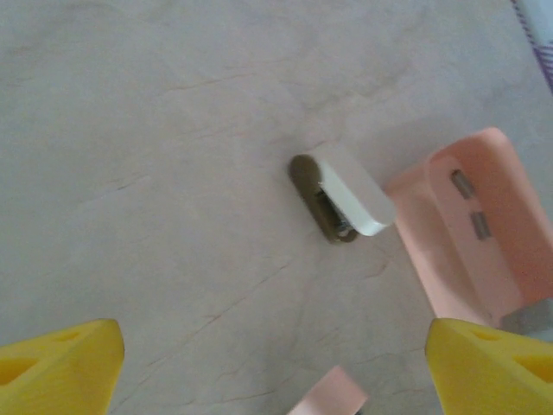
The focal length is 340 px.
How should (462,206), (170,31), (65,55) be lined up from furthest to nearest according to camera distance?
(462,206) > (170,31) > (65,55)

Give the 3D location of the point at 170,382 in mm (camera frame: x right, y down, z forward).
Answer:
(-47, 80, 156)

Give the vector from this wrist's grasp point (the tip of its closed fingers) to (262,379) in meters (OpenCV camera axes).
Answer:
(-0.006, 0.054, 0.084)

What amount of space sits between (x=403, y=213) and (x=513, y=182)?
0.121 meters

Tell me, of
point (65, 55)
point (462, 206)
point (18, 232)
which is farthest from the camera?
point (462, 206)

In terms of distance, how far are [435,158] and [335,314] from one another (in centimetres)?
17.4

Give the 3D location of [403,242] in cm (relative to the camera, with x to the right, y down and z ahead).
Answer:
(9.9, 2.5, 25.4)

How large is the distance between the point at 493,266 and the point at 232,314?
0.827 feet

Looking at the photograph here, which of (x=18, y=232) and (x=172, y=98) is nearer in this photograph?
(x=18, y=232)

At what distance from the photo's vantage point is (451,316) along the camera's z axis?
23.8 cm

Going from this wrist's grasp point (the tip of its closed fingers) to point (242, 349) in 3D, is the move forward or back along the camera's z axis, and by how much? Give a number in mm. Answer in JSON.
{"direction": "forward", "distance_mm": 83}

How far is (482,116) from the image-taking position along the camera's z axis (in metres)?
0.366

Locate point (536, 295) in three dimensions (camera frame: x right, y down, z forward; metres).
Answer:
(0.236, 0.077, 0.300)

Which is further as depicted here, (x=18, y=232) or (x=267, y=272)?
(x=267, y=272)

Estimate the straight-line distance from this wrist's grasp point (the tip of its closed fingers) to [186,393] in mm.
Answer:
92

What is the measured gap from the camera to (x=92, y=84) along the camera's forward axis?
17.3cm

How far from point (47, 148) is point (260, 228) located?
0.114m

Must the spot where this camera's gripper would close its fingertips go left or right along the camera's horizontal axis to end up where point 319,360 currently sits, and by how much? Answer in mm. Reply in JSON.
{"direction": "right", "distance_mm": 27}

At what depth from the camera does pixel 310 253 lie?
212mm

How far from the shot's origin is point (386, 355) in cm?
22.0

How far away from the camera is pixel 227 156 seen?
7.89 inches

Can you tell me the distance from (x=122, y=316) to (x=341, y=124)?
19.4 centimetres

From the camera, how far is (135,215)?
0.167m

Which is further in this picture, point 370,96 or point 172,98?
point 370,96

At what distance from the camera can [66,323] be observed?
0.142 m

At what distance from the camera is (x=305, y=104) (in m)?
0.242

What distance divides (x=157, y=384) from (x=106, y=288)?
1.94 inches
